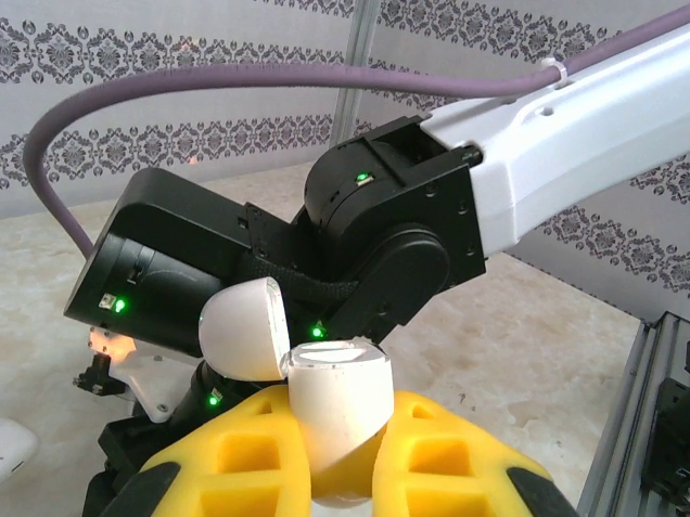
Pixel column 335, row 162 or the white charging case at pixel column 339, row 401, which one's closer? Looks like the white charging case at pixel column 339, row 401.
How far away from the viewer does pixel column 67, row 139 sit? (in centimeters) Pixel column 67, row 139 sits about 58.5 cm away.
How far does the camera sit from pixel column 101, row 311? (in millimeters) 157 mm or so.
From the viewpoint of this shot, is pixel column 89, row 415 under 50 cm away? yes
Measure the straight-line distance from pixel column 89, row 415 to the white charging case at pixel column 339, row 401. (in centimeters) My estimate is 35.5 cm.
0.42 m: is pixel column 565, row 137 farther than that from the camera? no
